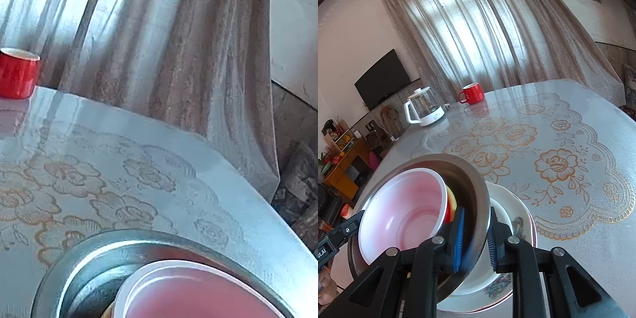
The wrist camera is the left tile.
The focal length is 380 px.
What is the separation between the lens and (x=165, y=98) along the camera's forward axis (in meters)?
1.890

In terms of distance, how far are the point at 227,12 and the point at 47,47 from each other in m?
0.911

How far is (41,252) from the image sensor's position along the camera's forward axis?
1.054 ft

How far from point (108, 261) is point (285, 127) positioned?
9.221ft

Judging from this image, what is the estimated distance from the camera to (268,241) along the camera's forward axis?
603 mm

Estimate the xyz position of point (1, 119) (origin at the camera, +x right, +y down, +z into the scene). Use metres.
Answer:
(-0.242, -0.071, 0.563)

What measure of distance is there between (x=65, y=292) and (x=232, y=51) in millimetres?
1958

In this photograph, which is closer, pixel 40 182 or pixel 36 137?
pixel 40 182

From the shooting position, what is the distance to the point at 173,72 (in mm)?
1856

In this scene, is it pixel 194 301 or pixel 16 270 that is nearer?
pixel 194 301

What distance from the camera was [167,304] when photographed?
16.5 cm

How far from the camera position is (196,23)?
182.7cm

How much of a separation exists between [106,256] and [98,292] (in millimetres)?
18

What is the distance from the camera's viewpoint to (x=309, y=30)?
8.044ft

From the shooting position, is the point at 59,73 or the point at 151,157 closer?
the point at 151,157

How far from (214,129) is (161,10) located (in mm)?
652

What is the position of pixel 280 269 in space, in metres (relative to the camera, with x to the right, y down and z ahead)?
(0.191, 0.155, 0.538)

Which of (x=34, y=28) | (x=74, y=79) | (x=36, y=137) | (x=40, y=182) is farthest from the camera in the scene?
(x=74, y=79)

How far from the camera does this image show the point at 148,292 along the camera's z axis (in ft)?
0.508

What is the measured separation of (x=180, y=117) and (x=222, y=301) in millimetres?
1750

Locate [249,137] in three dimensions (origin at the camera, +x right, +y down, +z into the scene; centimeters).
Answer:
(51.3, -14.1, 210.9)

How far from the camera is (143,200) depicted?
51.6 centimetres

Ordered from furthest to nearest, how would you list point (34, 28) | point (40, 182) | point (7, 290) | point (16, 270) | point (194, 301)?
1. point (34, 28)
2. point (40, 182)
3. point (16, 270)
4. point (7, 290)
5. point (194, 301)
